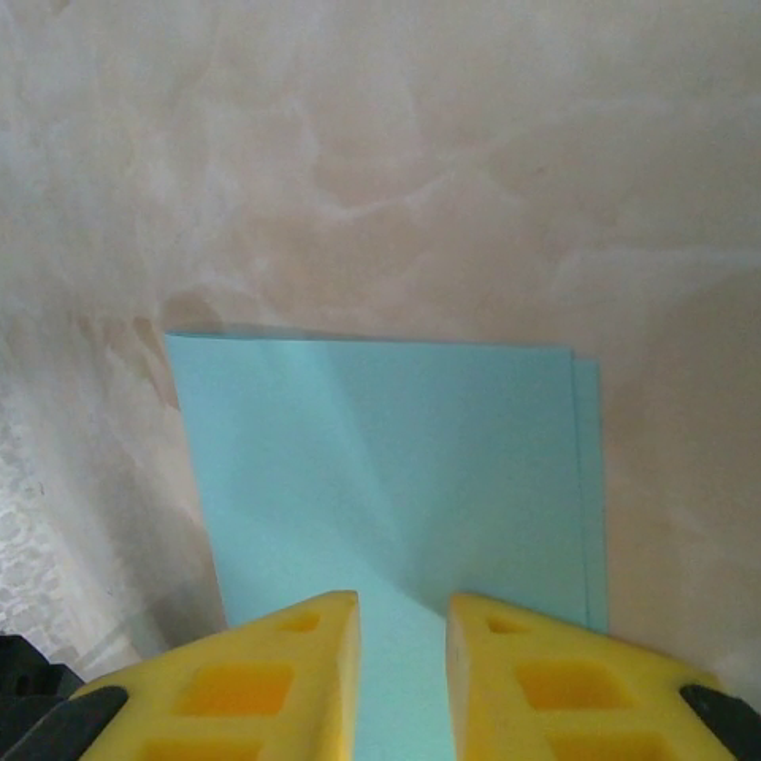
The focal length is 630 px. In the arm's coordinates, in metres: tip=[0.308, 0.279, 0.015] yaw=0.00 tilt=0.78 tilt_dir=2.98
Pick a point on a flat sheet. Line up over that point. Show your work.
Flat sheet: pixel (392, 460)
Where the gripper would land: (430, 608)
Offset right in the image ≈ -0.008 m
Offset up in the image ≈ 0.023 m
Image right, in the arm's axes = (cos(yaw), sin(yaw)) = (cos(0.00), sin(0.00)) = (1.000, 0.000)
Image up, in the arm's axes = (-sin(yaw), cos(yaw)) = (0.000, 1.000)
Move = offset right × image right + offset up × image up = -0.008 × (1.000, 0.000) + 0.023 × (0.000, 1.000) = (-0.008, 0.023) m
Goal = tip + move = (0.308, 0.279) + (-0.008, 0.023) = (0.300, 0.302) m
Distance to move = √((-0.008)² + 0.023²) = 0.024 m
Lined up before moving (within 0.02 m)? 0.024 ≥ 0.02, so no
